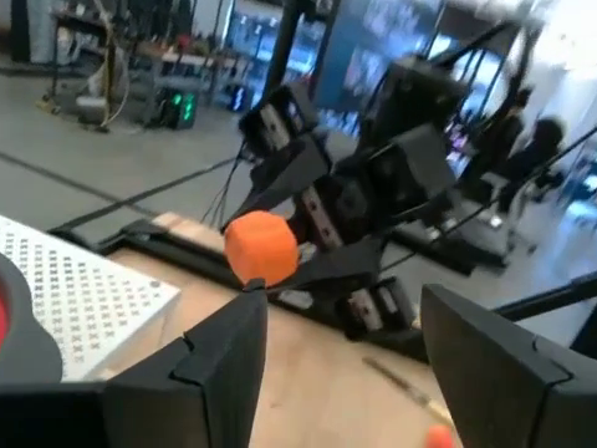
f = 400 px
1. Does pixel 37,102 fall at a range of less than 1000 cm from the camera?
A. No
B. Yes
B
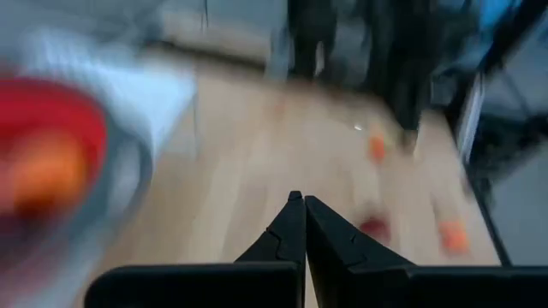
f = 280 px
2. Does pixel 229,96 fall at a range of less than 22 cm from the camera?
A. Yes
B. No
B
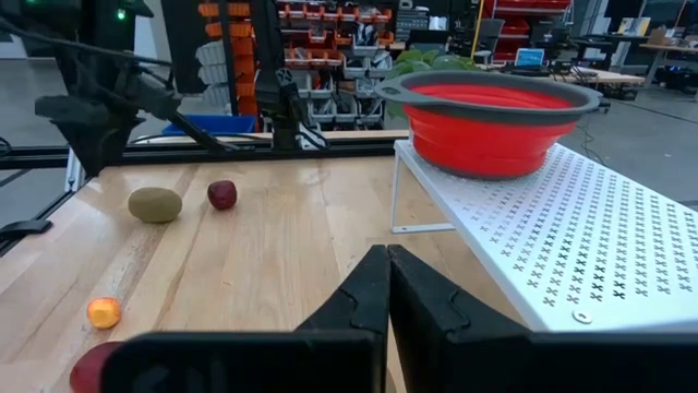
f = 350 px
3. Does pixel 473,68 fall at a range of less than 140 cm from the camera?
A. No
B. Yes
B
